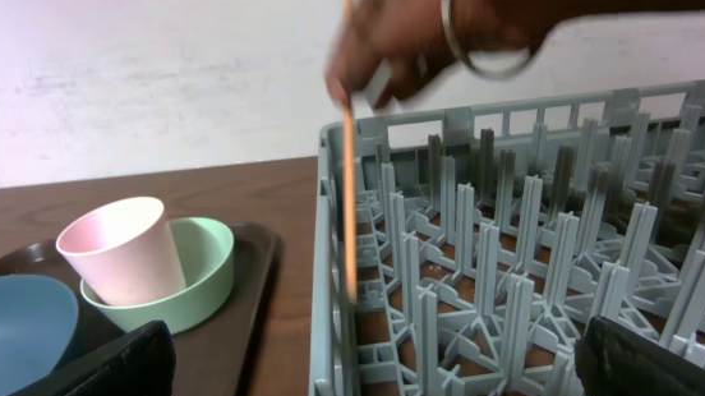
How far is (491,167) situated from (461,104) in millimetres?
169

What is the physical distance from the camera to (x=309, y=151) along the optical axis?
0.615 meters

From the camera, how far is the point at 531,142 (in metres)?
0.444

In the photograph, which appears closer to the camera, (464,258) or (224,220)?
(464,258)

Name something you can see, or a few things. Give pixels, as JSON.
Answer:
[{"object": "stick", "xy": [349, 142]}]

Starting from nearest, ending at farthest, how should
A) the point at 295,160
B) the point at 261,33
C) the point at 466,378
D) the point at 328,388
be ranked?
the point at 328,388 → the point at 466,378 → the point at 261,33 → the point at 295,160

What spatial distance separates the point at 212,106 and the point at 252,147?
0.253 ft

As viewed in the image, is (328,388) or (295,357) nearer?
(328,388)

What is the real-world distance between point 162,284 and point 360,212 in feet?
0.675

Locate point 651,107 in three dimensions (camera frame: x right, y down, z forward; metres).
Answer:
(0.345, -0.104, 0.460)

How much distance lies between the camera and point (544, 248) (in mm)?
379

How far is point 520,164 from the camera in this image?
455mm

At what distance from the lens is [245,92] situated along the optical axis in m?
0.581

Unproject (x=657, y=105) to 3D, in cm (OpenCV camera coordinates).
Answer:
(35.1, -10.7, 46.0)

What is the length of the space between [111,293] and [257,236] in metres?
0.152

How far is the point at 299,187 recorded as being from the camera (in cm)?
57.4

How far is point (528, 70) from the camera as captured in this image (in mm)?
563

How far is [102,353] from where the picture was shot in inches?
3.09
